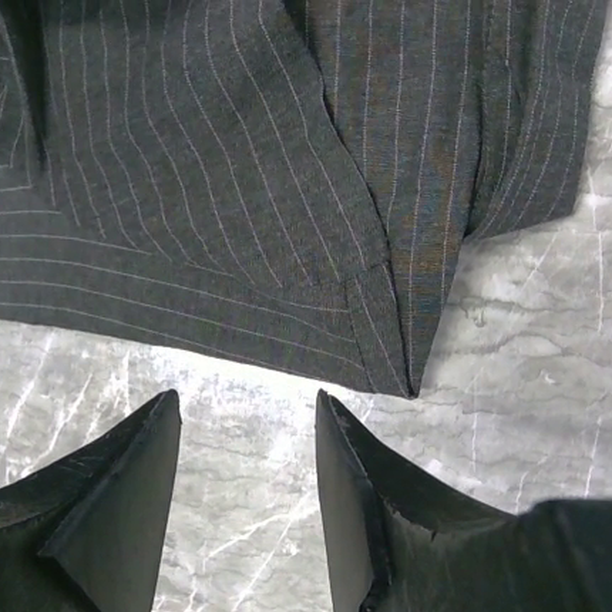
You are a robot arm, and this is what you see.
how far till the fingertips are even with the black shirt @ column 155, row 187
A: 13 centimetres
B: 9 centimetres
A
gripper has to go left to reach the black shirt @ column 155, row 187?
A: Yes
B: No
A
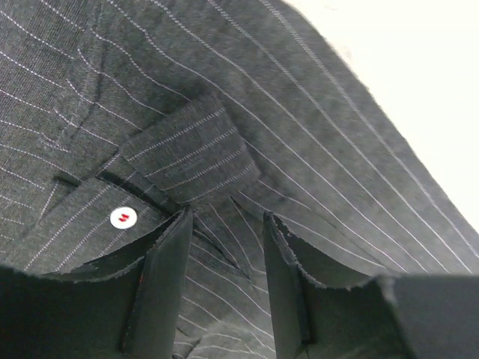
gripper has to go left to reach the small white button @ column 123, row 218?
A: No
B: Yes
B
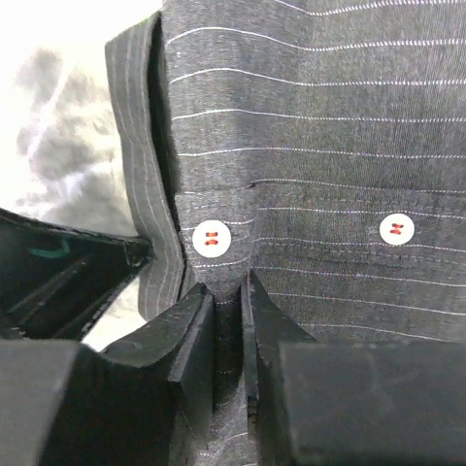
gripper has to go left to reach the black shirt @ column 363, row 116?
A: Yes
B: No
B
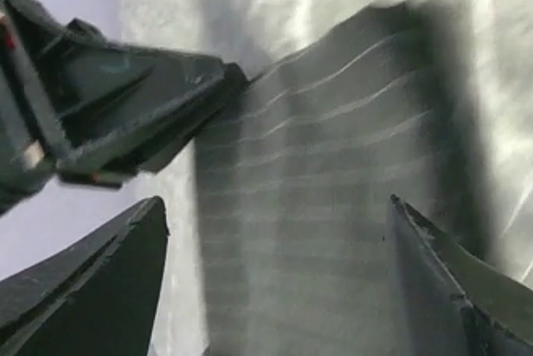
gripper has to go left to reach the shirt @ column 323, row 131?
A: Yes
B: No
B
